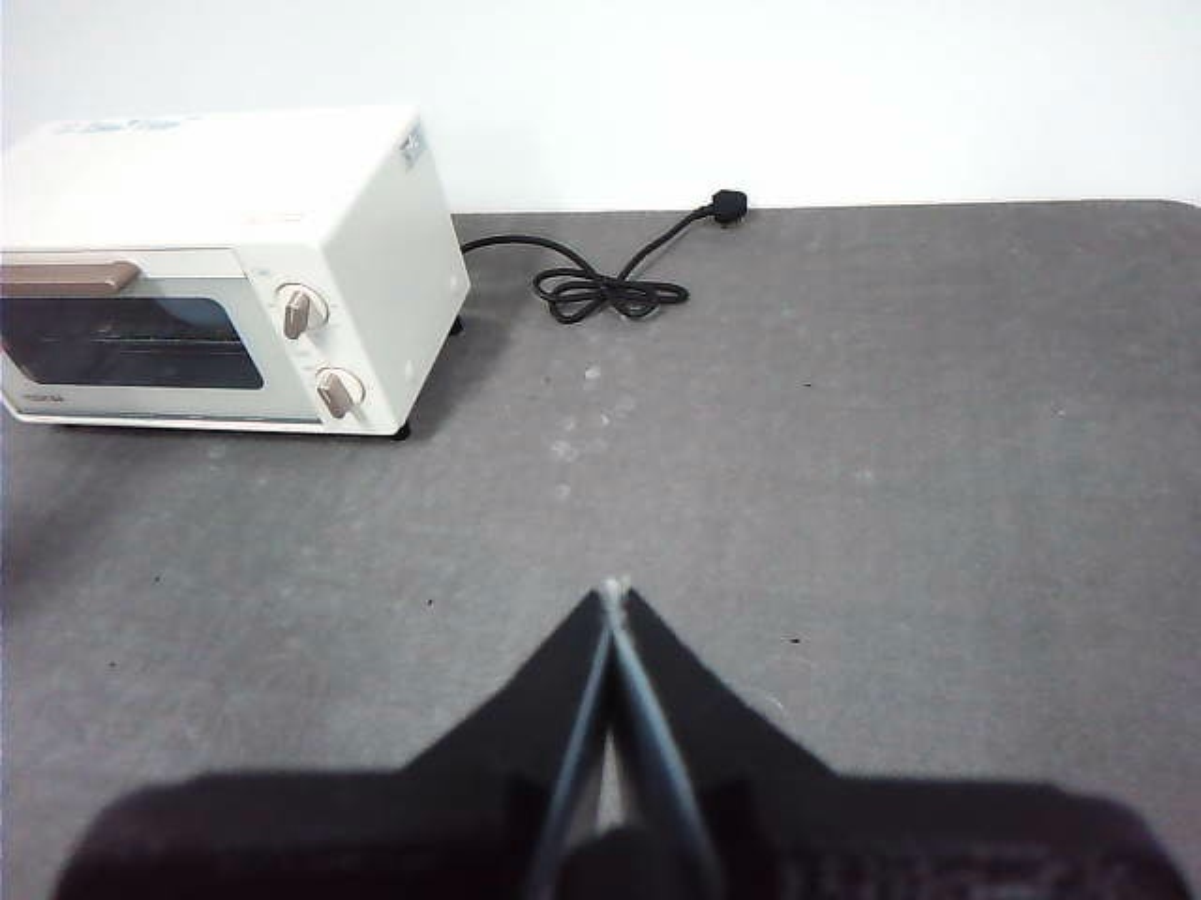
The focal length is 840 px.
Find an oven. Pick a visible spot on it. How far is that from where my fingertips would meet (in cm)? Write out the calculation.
Where the fingertips would meet: at (614, 610), depth: about 13.4 cm
Oven: at (228, 209), depth: about 58.5 cm
Forward = object depth - fingertip depth = 58.5 - 13.4 = 45.1 cm
Right of the fingertips: about -26.6 cm
Down from the fingertips: about -19.0 cm
Total distance = sqrt(forward^2 + right^2 + down^2) = sqrt(45.1^2 + (-26.6)^2 + (-19.0)^2) = 55.7 cm
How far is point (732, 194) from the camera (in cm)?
84.9
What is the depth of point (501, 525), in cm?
62.3
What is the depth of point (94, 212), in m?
0.60
